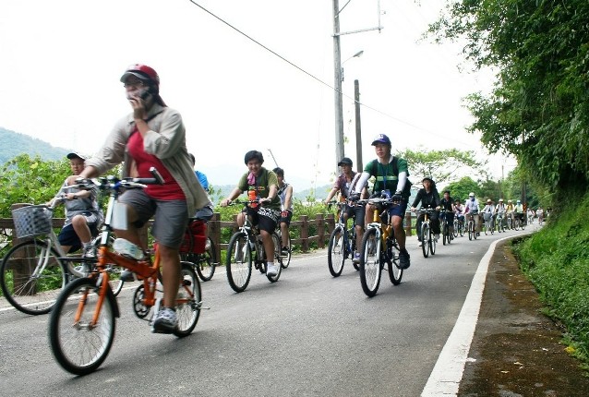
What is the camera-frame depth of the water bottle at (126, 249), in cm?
429.7
